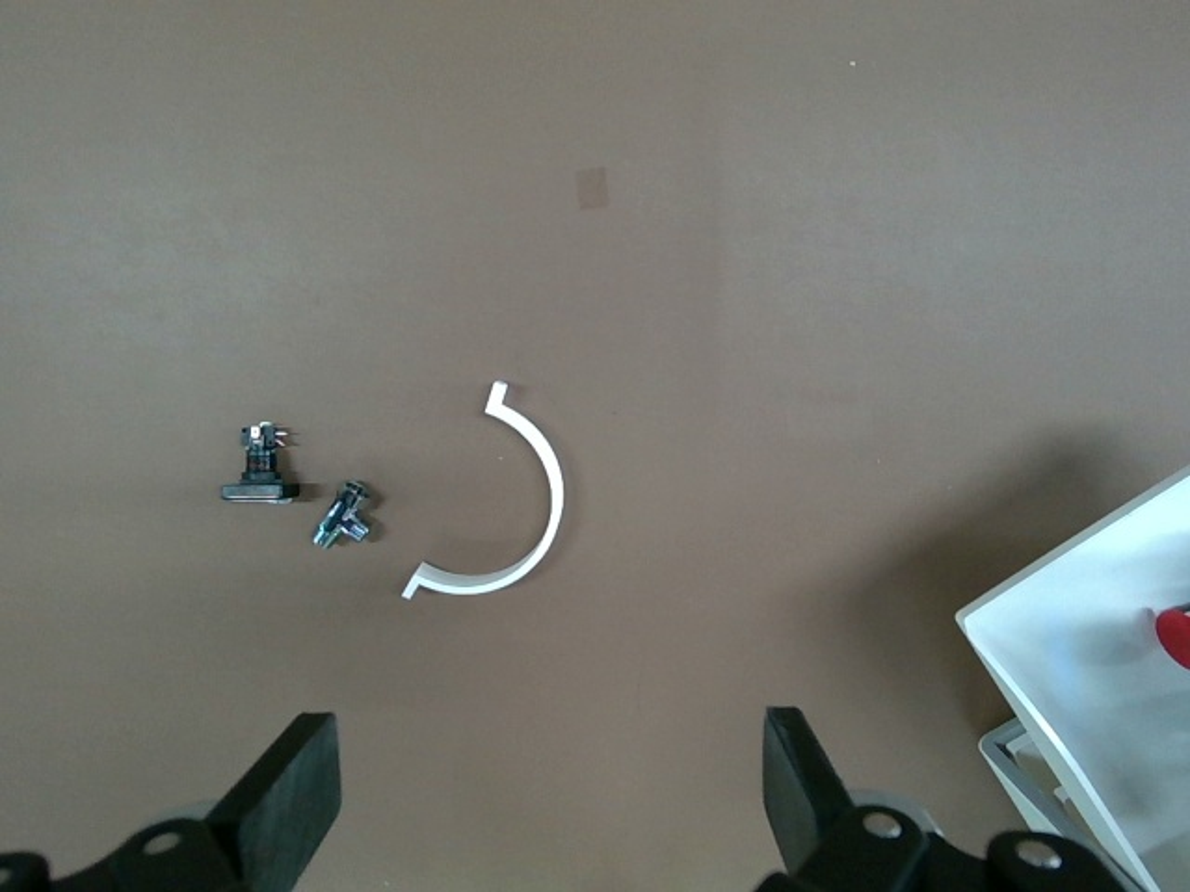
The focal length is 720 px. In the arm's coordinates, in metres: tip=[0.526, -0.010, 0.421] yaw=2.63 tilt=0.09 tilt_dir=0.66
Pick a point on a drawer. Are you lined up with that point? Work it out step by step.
Drawer: pixel (1097, 651)
Going straight down, the gripper lands at: (606, 442)
Error right in the image ≈ 0.310 m
Error up in the image ≈ -0.114 m
Image right, in the arm's axes = (cos(yaw), sin(yaw)) = (cos(2.63), sin(2.63)) = (-0.872, 0.490)
Image up, in the arm's axes = (-sin(yaw), cos(yaw)) = (-0.490, -0.872)
Move = error right * image right + error up * image up = 0.310 * (-0.872, 0.490) + (-0.114) * (-0.490, -0.872) = (-0.214, 0.251) m
Target = tip + move = (0.526, -0.010) + (-0.214, 0.251) = (0.312, 0.241) m
Distance to move = sqrt((-0.214)^2 + 0.251^2) = 0.330 m
Lined up (within 0.02 m)? 0.330 >= 0.02, so no
